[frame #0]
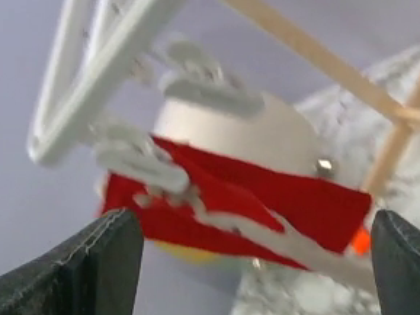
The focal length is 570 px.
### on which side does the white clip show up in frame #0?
left

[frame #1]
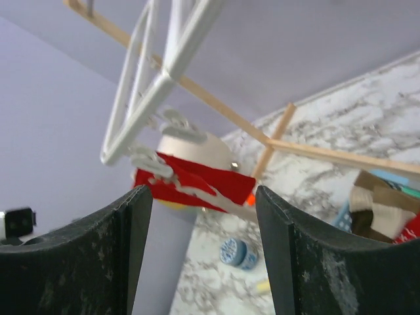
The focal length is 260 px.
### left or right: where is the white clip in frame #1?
left

